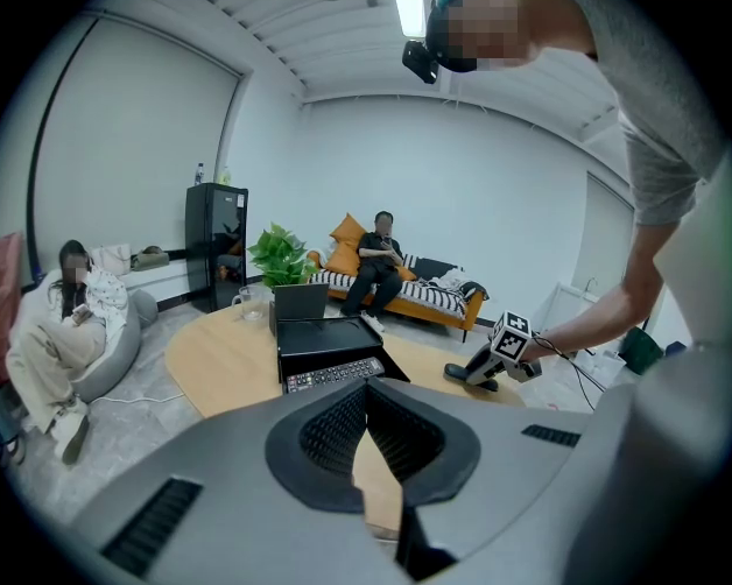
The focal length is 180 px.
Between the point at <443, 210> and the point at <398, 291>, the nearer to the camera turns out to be the point at <398, 291>.
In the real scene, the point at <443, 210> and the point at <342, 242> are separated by 4.1 ft, point to point.
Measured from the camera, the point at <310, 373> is 1.0 ft away.
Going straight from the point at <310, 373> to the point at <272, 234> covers 1.3 ft.
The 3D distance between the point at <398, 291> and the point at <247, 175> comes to 6.9 ft.
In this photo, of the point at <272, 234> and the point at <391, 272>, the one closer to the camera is the point at <272, 234>.
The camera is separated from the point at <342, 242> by 6.1 ft.
